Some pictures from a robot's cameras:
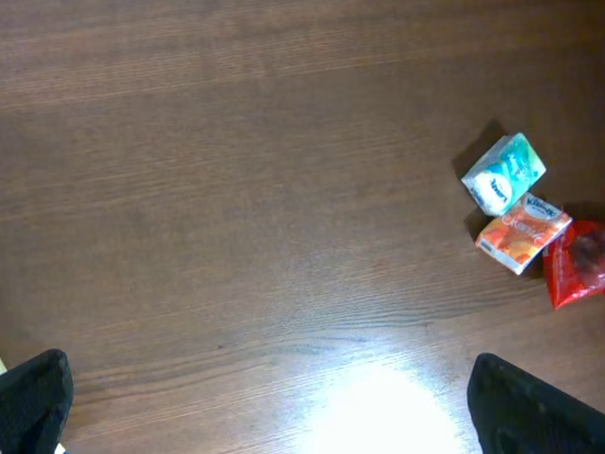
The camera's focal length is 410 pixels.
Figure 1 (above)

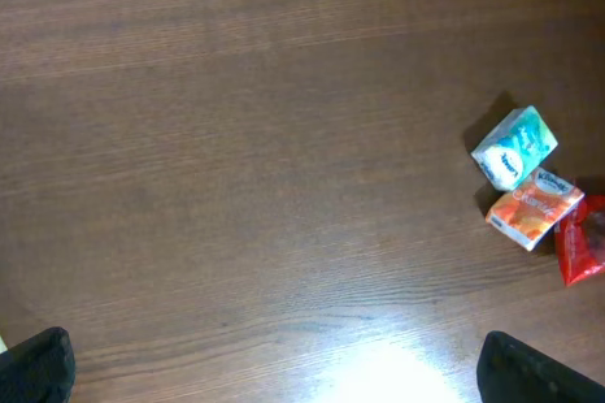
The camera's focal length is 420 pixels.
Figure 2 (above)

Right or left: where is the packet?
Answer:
Right.
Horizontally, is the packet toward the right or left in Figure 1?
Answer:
Right.
